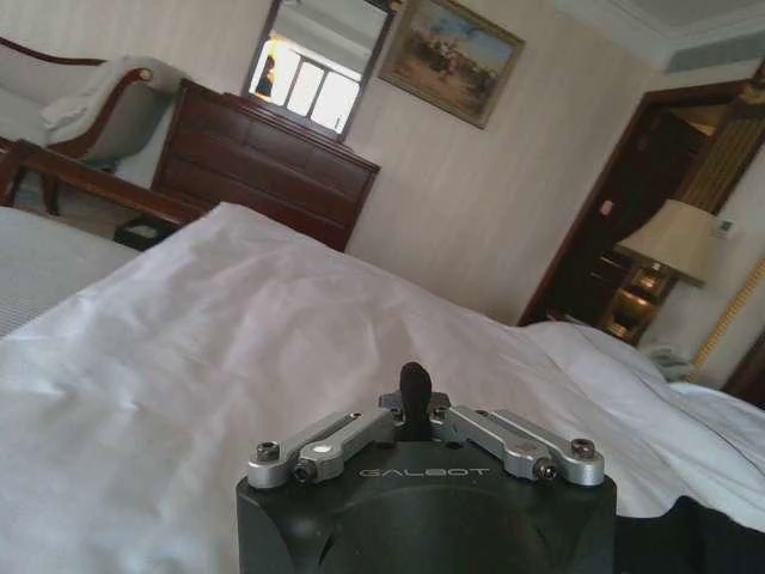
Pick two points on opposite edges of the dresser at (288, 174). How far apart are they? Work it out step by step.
Real span ~ 113.8 cm
Opposite edges: (168, 135), (365, 199)
Span in the image = sqrt((365 - 168)**2 + (199 - 135)**2) = 207 px
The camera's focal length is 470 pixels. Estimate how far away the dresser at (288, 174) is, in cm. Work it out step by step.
Distance from the camera = focal length * real span / span in the image = 470 * 113.8 / 207 = 258.4 cm
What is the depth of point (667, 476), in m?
0.819
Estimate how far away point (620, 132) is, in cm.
340.9
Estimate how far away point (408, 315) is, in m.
1.061
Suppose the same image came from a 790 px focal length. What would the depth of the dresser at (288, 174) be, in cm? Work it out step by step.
Distance from the camera = focal length * real span / span in the image = 790 * 113.8 / 207 = 434.3 cm
